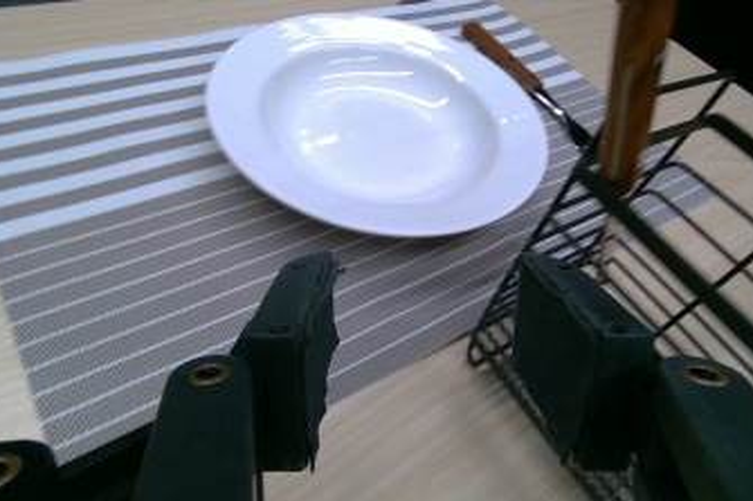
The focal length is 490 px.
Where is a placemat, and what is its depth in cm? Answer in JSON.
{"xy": [140, 243], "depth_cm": 25.4}
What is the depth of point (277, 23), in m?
0.33
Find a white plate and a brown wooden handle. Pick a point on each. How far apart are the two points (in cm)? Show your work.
White plate: at (374, 124), depth ≈ 32.9 cm
Brown wooden handle: at (637, 25), depth ≈ 11.1 cm
Gap in the image plane ≈ 7.8 cm
Depth gap = 32.9 - 11.1 = 21.8 cm
Straight-line distance = √(gap in the image plane² + depth gap²) = √(7.8² + 21.8²) = 23.2 cm
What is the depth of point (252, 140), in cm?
27.0
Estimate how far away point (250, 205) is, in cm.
28.1
